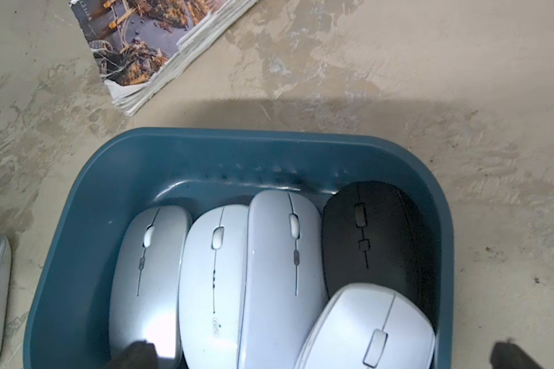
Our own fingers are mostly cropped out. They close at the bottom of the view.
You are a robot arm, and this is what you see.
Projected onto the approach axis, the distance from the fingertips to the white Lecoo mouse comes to 5.7cm.
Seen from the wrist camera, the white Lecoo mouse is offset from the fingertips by 1.9cm right.
